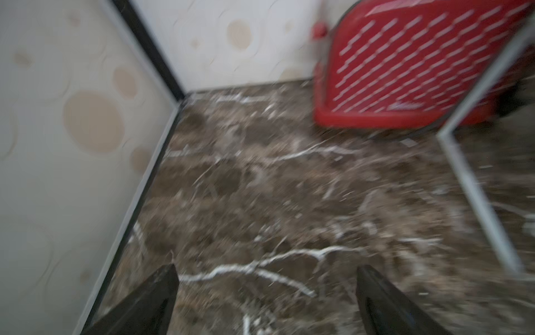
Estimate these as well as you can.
left or right of the gripper, the toaster at (405, 57)?
Answer: Right.
What forward distance along the approach axis separates the fingertips from the toaster at (405, 57)?
Answer: 21.4 cm.
In the gripper's camera frame: up or down to point at the toaster at (405, 57)?
Answer: Up.
